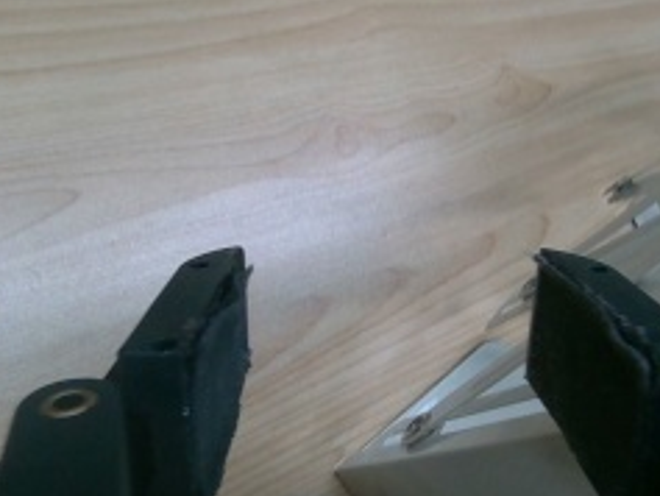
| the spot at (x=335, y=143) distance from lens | 0.246 m |
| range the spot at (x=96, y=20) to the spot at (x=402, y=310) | 0.158 m |
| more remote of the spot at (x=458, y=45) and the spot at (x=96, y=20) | the spot at (x=458, y=45) |
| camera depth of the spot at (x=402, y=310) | 0.229 m |
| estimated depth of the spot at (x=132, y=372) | 0.072 m |
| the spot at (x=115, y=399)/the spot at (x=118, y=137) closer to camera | the spot at (x=115, y=399) |
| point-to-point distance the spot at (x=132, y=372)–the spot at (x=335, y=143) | 0.184 m |
